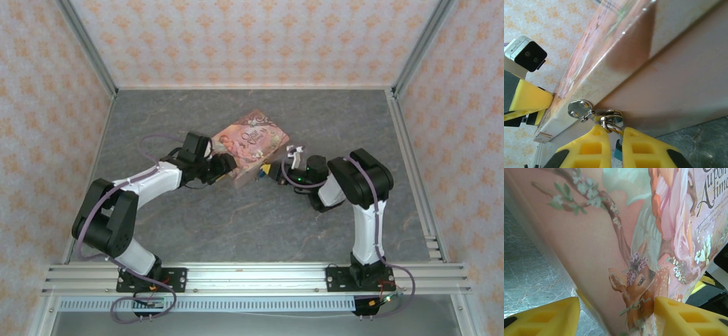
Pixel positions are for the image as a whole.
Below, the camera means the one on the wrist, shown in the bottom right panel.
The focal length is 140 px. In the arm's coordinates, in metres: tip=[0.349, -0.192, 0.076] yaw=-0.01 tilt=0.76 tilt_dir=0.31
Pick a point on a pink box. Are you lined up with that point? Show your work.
Pink box: at (591, 248)
Where the gripper would land if lowered vertically: (615, 303)
Error right in the image ≈ -0.020 m
Error up in the image ≈ 0.042 m
Image right, in the arm's axes = (cos(yaw), sin(yaw)) = (cos(-0.01), sin(-0.01)) = (1.000, -0.010)
Image up, in the arm's axes = (-sin(yaw), cos(yaw)) = (0.010, 1.000)
Move = error right · image right + error up · image up = -0.020 · (1.000, -0.010) + 0.042 · (0.010, 1.000) = (-0.020, 0.042) m
New position = tip + move = (0.349, -0.192) + (-0.020, 0.042) = (0.329, -0.150) m
Distance to move = √((-0.020)² + 0.042²) = 0.047 m
Lined up (within 0.02 m)? 0.047 ≥ 0.02, so no
